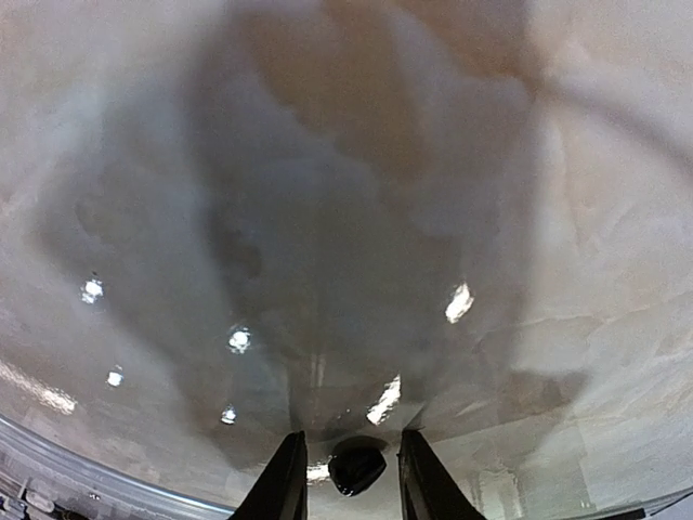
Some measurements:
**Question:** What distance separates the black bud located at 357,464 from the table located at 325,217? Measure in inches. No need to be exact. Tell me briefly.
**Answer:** Approximately 3in.

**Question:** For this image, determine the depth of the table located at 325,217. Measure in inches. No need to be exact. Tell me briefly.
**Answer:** Close to 2in.

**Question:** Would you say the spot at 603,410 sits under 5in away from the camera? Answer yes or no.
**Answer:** Yes

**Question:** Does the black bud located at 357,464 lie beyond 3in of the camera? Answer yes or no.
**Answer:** Yes

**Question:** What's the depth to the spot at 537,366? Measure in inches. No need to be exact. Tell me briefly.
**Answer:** Somewhere near 3in.

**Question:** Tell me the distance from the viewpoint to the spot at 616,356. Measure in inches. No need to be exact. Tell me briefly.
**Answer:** 3in, roughly.

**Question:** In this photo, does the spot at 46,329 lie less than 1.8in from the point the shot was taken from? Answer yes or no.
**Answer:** No

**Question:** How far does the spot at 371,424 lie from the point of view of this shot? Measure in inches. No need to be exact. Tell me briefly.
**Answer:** 4in, roughly.

